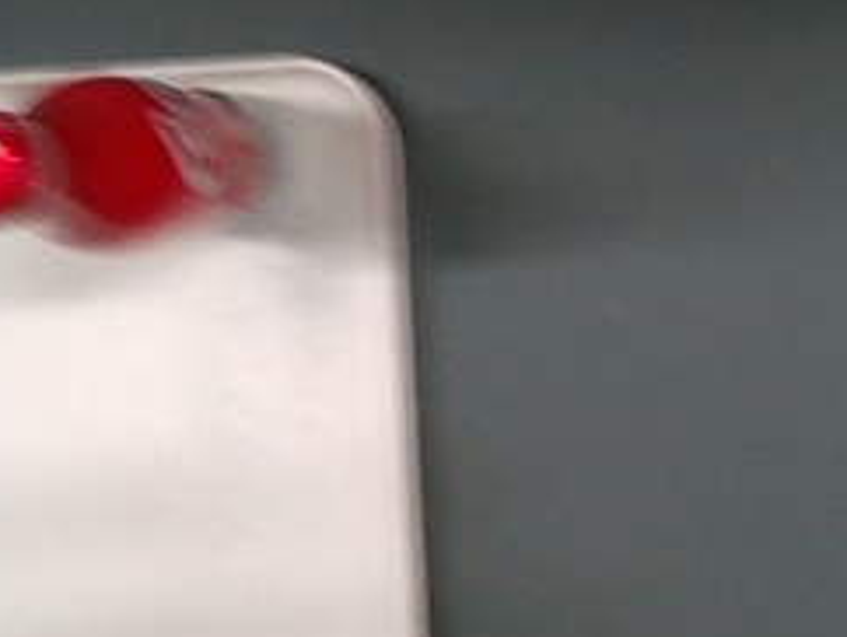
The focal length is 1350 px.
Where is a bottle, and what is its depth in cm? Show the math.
Location: (120, 155)
Edge pixels: (78, 82), (78, 239)
Apparent size = 239 − 82 = 157 px
Real size ≈ 4.6 cm
Distance from the camera = focal length × real size ÷ apparent size = 1350 × 4.6 ÷ 157 = 39.6 cm
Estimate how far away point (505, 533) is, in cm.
48.5
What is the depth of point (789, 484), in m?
0.48
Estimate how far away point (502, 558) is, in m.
0.48
